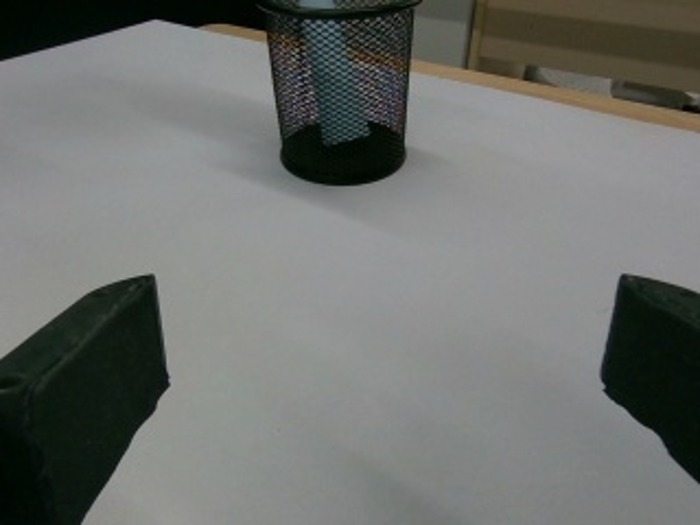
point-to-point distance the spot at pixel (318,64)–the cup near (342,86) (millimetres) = 17
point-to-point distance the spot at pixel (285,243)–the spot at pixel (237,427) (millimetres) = 105
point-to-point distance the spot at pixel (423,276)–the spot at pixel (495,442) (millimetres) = 86
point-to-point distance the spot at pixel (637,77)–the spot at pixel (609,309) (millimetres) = 1326
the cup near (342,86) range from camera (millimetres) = 252
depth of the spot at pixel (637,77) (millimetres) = 1253
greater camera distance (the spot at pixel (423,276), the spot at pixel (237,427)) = spot at pixel (423,276)
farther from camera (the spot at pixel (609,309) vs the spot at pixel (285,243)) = spot at pixel (285,243)
